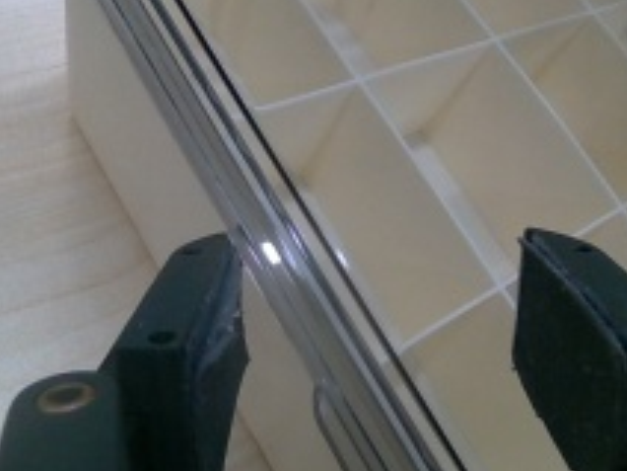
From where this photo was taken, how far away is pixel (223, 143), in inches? 3.6 inches
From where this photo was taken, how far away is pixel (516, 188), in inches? 8.1 inches
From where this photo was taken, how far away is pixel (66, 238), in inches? 6.7 inches
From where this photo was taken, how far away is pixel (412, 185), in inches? 6.4 inches
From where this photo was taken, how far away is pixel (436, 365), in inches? 6.8 inches
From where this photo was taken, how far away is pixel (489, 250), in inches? 8.5 inches
